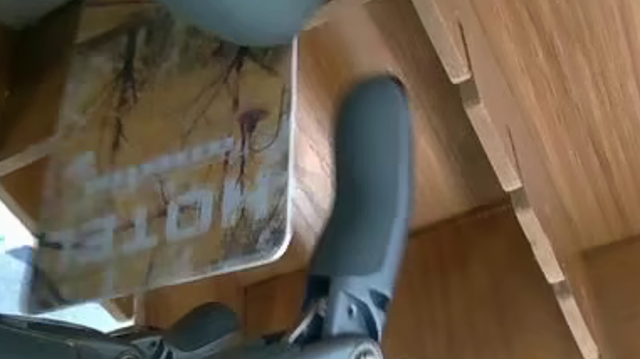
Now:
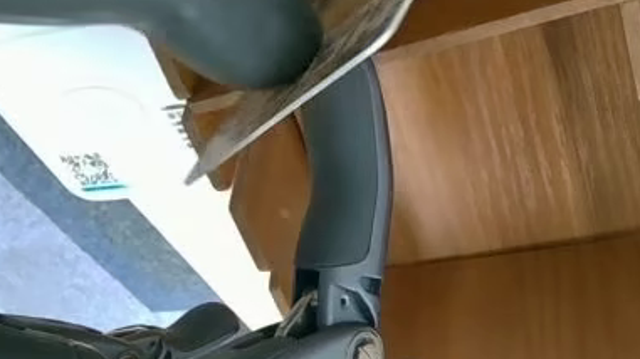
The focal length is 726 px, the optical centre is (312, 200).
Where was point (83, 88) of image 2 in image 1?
out of view
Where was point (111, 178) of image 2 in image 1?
out of view
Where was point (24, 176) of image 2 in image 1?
out of view
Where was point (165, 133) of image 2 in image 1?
hidden
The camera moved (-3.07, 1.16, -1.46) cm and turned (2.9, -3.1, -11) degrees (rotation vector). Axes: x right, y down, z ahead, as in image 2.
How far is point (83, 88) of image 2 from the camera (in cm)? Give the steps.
Same point in image 1: out of view, so can't triangulate
Depth by eye ≈ 24.6 cm
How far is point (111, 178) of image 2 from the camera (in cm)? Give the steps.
Same point in image 1: out of view, so can't triangulate
Depth by eye ≈ 28.5 cm
